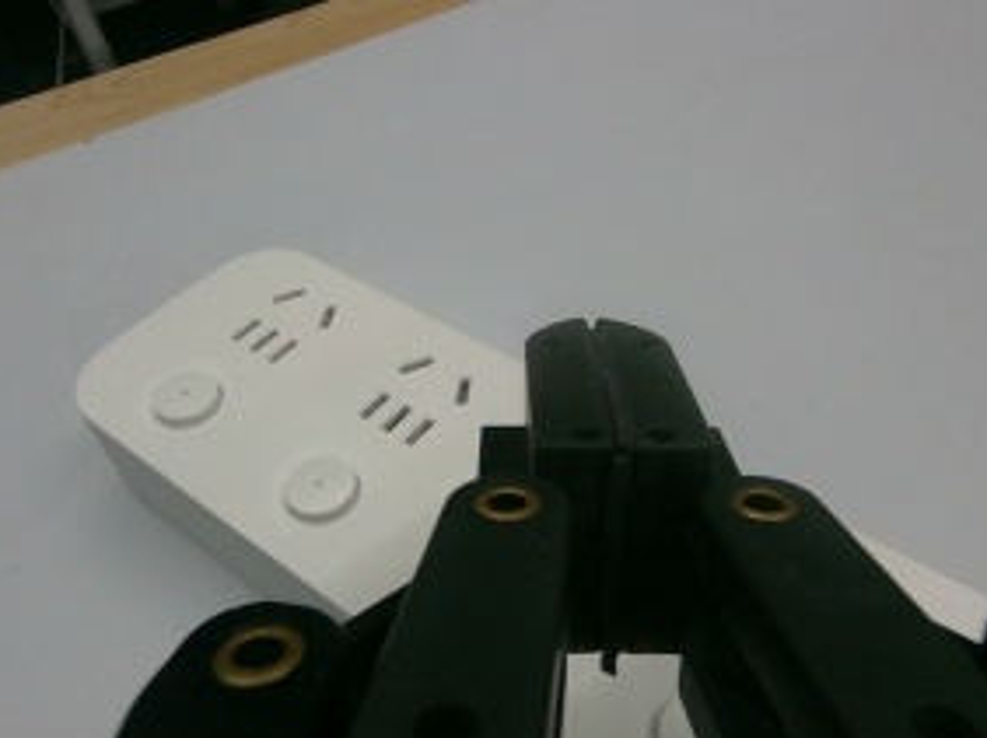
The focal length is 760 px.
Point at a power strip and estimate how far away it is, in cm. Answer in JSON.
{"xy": [288, 403], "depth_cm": 16.5}
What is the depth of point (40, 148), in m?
0.326
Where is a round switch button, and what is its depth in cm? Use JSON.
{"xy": [320, 494], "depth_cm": 14.7}
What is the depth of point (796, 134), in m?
0.288
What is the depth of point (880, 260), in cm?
24.1
